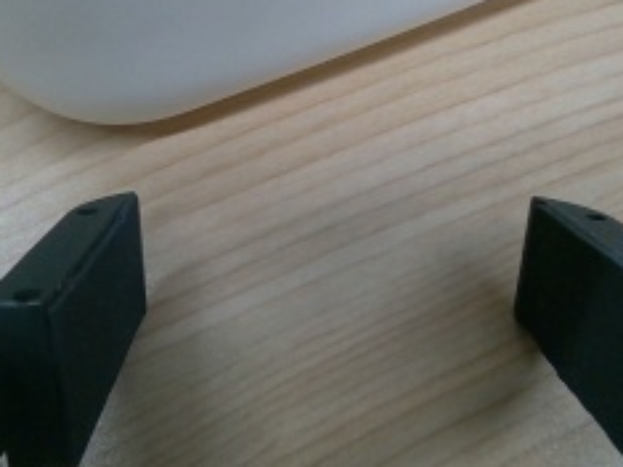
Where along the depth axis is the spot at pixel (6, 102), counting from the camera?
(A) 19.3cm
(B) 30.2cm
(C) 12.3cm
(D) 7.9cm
C
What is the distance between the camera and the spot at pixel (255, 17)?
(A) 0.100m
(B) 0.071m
A
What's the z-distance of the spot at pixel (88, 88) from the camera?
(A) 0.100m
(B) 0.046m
A
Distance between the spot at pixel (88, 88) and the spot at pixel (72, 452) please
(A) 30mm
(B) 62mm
B
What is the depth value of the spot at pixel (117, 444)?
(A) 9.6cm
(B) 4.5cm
A
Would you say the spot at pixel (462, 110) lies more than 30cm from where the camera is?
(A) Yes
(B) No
B
